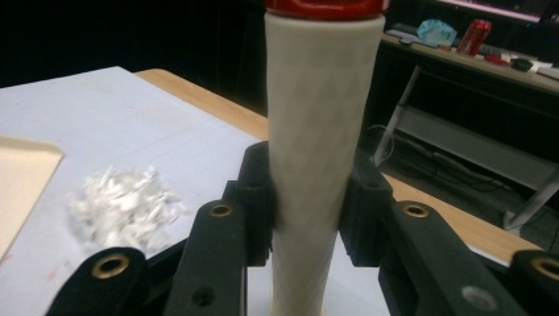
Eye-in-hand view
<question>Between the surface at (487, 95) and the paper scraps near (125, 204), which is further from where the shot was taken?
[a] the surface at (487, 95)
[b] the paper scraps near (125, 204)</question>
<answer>[a] the surface at (487, 95)</answer>
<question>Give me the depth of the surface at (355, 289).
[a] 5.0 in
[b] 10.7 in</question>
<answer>[b] 10.7 in</answer>
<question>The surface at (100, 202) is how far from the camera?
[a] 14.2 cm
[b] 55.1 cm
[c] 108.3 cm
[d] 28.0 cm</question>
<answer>[d] 28.0 cm</answer>
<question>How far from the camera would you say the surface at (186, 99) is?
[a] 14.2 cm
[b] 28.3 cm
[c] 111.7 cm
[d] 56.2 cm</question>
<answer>[d] 56.2 cm</answer>
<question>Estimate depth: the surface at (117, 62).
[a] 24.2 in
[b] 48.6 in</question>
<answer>[b] 48.6 in</answer>
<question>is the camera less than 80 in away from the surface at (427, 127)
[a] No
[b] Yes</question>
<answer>[b] Yes</answer>
